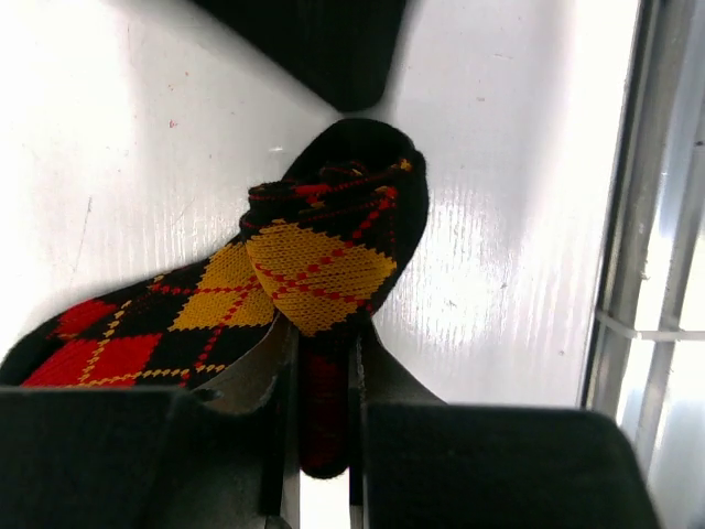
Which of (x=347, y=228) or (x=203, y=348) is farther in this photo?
(x=203, y=348)

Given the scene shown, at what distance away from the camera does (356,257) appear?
11.5 cm

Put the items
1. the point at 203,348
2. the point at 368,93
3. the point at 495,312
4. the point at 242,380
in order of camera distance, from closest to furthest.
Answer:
the point at 242,380 → the point at 368,93 → the point at 203,348 → the point at 495,312

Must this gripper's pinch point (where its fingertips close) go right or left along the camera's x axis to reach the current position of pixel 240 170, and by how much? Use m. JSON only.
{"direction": "left", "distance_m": 0.033}

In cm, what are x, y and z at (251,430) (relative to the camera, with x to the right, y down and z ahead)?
(-1.2, 2.0, 5.3)

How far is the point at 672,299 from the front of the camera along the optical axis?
160 millimetres

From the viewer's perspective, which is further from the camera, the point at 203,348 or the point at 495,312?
the point at 495,312

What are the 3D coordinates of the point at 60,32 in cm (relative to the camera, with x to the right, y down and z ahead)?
(-9.7, -7.8, 14.2)

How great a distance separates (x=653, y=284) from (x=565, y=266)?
0.034 meters

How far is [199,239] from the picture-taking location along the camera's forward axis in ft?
0.514

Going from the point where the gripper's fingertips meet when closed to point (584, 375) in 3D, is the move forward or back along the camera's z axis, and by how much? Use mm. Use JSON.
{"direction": "forward", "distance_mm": 21}

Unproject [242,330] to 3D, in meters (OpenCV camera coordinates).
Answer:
(-0.036, 0.021, 0.143)

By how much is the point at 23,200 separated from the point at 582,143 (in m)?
0.200

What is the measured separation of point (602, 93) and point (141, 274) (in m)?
0.176

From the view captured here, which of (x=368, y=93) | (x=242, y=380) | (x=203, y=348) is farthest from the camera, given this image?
(x=203, y=348)

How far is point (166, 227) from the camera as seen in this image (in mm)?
156

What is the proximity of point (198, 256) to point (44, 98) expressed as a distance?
0.242ft

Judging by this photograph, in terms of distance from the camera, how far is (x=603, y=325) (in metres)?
0.165

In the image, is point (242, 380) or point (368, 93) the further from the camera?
point (368, 93)

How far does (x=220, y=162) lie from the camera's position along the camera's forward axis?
0.151 metres

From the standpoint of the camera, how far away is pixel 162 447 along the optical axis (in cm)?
3.6

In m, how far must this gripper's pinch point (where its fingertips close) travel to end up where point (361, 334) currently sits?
0.035

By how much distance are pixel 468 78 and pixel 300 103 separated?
0.058 metres

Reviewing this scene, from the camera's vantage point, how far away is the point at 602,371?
6.66 inches

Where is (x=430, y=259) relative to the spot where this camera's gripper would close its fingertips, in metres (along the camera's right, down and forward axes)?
(0.035, -0.021, 0.010)

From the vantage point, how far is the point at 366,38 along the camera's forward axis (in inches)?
3.93

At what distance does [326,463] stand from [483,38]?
141mm
